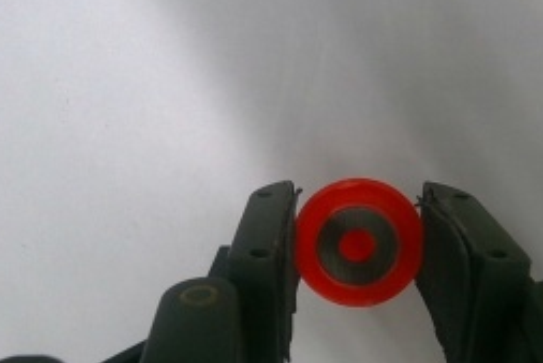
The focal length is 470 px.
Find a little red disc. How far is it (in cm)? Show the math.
Position in the image: (357, 254)
Edge pixels: (358, 179), (358, 306)
Size in pixels = 306 - 179 = 127 px
Actual size ≈ 2.5 cm
Distance = focal length * actual size / size in pixels = 470 * 2.5 / 127 = 9.3 cm
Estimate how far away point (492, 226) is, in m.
0.084
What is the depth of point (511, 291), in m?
0.074
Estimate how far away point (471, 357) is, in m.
0.077
